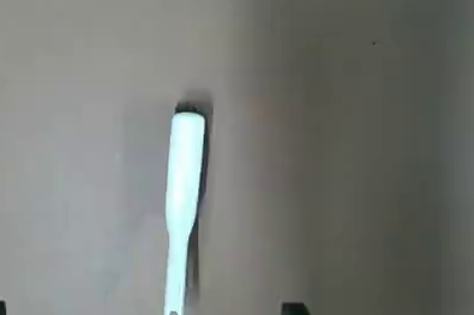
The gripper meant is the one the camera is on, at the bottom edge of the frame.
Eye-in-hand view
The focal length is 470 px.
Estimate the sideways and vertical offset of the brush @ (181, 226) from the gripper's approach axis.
right: 1.4 centimeters; down: 8.1 centimeters
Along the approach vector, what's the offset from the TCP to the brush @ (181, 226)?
approx. 39.9 centimeters
